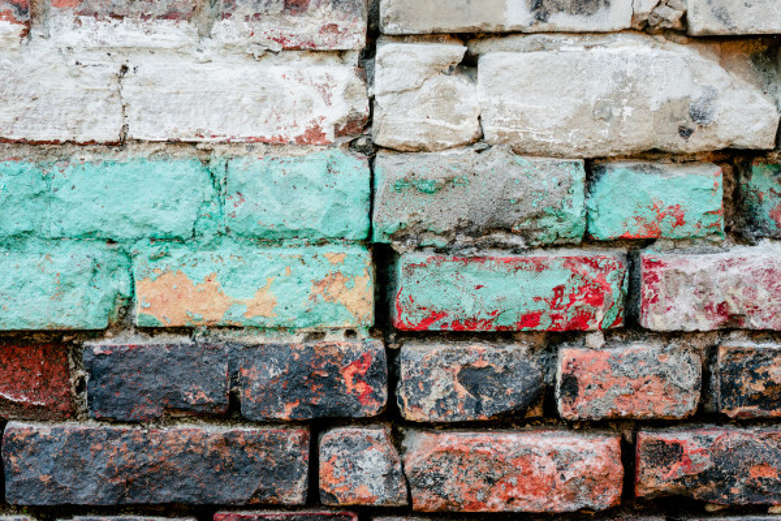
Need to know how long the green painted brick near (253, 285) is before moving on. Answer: about 8.6 inches
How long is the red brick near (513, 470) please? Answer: about 7.9 inches
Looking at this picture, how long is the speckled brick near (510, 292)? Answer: about 8.3 inches
